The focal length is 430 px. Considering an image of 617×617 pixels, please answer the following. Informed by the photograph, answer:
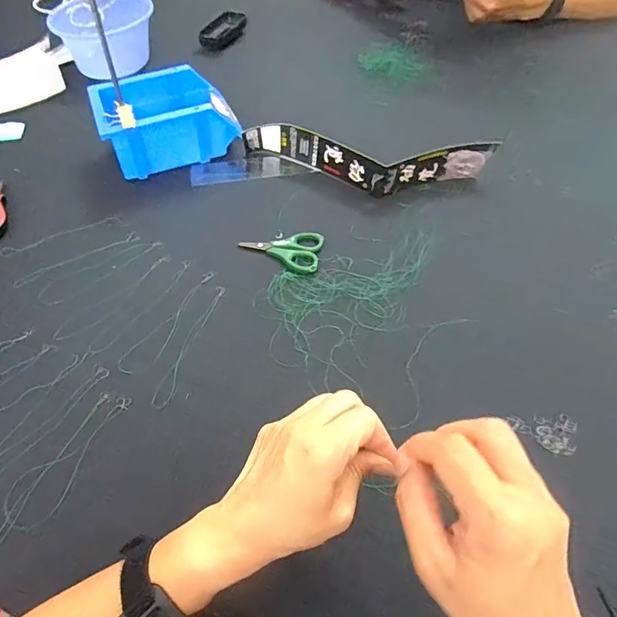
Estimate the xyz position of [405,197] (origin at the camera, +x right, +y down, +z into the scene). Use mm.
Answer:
(117, -135, 583)

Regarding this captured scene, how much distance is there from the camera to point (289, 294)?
1.543ft

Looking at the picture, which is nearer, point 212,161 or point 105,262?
point 105,262

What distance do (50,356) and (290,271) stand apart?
0.275 metres

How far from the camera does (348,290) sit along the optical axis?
48.5 centimetres

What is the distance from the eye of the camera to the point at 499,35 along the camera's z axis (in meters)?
0.832

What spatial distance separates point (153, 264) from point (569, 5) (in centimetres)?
84.5

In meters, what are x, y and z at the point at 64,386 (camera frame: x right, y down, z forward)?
(-0.245, 0.078, 0.389)

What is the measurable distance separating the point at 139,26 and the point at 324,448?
784mm

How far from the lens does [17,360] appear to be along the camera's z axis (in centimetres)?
40.1

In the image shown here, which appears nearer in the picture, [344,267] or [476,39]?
[344,267]

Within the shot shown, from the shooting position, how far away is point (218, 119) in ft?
1.916

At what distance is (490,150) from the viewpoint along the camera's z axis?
0.590 meters

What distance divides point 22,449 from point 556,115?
33.63 inches

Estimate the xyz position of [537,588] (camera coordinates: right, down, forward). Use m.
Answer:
(0.105, 0.131, 0.202)

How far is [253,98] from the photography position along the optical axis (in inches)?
30.62

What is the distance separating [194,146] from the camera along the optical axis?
592 millimetres

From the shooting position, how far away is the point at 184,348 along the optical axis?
42.3 cm

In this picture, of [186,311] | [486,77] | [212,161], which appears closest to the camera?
[186,311]

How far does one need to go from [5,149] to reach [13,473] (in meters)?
0.518

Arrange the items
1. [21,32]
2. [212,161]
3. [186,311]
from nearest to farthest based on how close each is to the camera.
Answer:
1. [186,311]
2. [212,161]
3. [21,32]

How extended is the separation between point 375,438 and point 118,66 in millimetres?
753

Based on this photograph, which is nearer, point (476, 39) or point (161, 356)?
point (161, 356)
